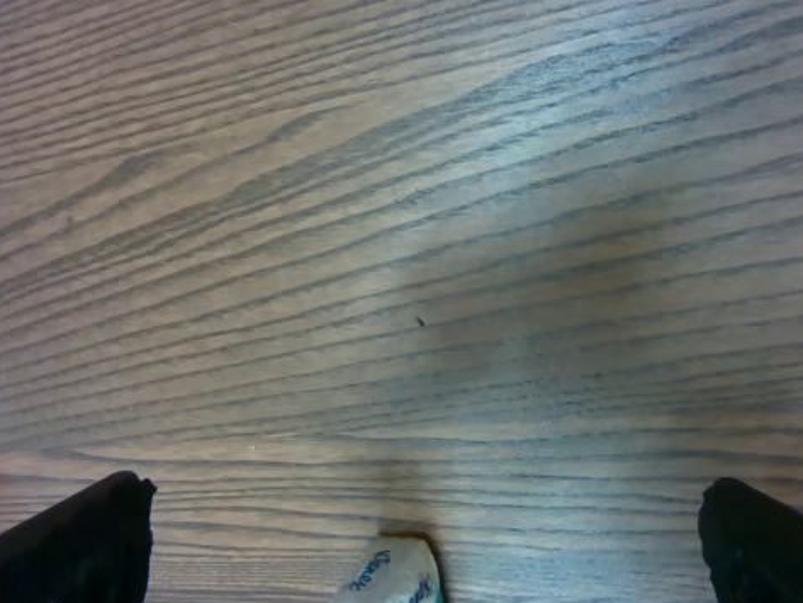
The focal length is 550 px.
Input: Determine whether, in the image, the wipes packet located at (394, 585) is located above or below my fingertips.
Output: Below.
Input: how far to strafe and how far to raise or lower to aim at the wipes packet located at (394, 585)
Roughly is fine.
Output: 2 centimeters left; 10 centimeters down.
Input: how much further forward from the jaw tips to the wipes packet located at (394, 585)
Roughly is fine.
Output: Around 6 centimeters.
